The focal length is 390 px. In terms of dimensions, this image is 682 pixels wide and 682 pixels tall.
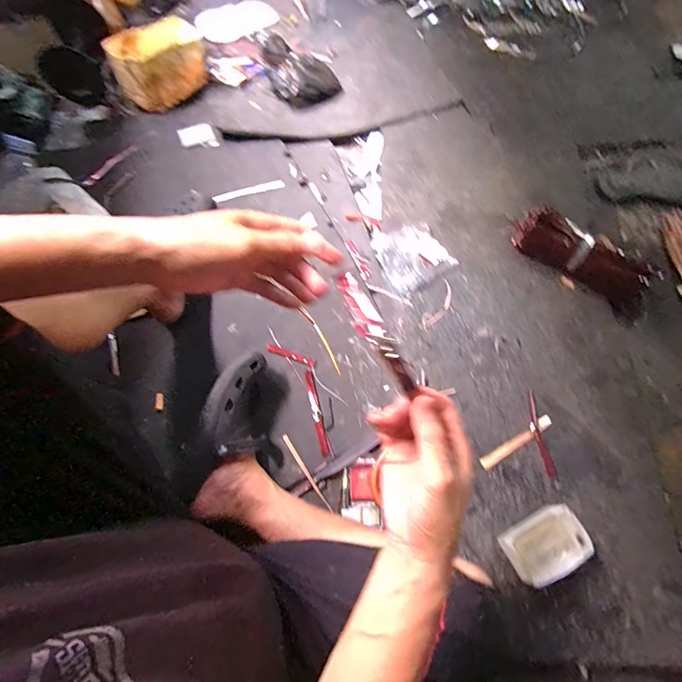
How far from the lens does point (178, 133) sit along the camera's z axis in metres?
0.86

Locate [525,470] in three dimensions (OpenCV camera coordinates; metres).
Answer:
(0.291, 0.203, 0.612)

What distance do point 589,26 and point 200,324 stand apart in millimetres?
1335

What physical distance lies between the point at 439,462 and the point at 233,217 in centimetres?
24.8

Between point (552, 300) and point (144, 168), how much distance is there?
2.877 ft

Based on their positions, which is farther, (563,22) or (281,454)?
(563,22)

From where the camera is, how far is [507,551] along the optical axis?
1.826 feet

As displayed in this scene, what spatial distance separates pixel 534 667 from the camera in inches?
21.36

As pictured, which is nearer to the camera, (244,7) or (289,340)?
(289,340)

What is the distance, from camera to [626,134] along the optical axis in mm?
953

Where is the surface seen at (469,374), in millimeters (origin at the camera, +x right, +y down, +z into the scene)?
(224, 58, 677)

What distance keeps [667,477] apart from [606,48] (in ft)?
3.73

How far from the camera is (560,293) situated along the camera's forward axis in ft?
2.42

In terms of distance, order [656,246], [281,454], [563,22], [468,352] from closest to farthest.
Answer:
[281,454] → [468,352] → [656,246] → [563,22]

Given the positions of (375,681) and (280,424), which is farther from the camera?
(280,424)

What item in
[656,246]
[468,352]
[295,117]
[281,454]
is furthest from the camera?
[295,117]

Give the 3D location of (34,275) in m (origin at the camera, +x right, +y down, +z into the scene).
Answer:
(-0.208, -0.045, 0.265)

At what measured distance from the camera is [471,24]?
1088 millimetres

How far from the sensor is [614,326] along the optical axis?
720 millimetres

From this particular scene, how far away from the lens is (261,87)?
975 millimetres

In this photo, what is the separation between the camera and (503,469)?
2.018ft

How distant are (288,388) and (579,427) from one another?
0.49 metres

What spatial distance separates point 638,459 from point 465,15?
3.958 ft
